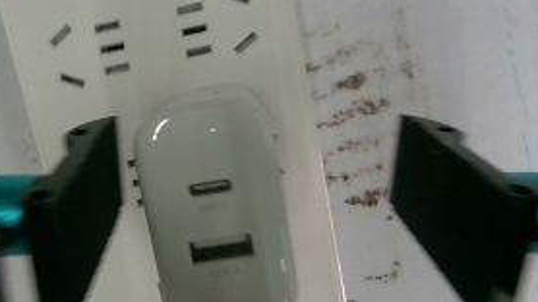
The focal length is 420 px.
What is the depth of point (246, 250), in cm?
10.9
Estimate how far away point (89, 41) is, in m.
0.13
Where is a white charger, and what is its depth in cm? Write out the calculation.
Pixel: (217, 208)
Edges: (148, 221), (282, 200)
Apparent size = √((282 - 148)² + (221 - 200)²) = 136 px
True size ≈ 3.6 cm
Distance from the camera = focal length · true size / apparent size = 420 · 3.6 / 136 = 11.1 cm
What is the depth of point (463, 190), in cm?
7.7
